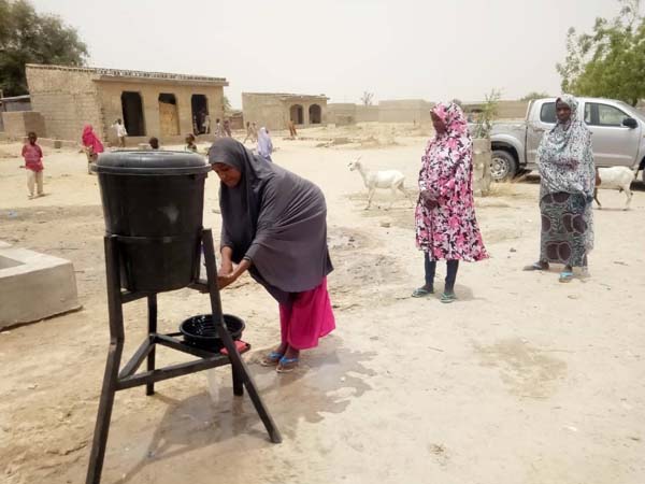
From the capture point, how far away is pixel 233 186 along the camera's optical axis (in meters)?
2.67

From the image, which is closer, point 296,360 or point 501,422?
point 501,422

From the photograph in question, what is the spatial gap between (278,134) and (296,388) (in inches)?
1179

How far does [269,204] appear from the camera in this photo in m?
2.65

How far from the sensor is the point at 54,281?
13.5 ft

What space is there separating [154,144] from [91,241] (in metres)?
3.90

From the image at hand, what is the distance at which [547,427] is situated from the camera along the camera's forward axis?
2578 millimetres

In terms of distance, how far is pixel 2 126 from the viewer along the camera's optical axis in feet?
86.4

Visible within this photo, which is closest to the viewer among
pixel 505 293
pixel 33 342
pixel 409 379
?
pixel 409 379

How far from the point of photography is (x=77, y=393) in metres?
2.98

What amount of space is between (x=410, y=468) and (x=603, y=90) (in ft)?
60.1

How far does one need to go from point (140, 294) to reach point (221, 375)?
3.85 feet

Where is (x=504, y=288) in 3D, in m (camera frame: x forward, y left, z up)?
(4.68, -1.72, -0.44)

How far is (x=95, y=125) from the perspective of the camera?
20.8 metres

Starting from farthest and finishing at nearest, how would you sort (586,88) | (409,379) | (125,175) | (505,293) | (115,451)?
(586,88) → (505,293) → (409,379) → (115,451) → (125,175)

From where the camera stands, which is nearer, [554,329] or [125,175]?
[125,175]

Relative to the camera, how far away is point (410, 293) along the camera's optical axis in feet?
15.1

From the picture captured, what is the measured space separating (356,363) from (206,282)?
137 cm

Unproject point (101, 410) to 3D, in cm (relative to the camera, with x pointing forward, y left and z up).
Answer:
(214, 95, -72)

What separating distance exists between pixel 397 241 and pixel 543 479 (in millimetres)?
4394

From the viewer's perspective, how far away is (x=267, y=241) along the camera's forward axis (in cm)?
266

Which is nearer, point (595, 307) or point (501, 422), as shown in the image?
point (501, 422)

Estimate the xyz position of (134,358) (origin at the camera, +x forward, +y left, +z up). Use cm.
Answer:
(255, 96, -60)
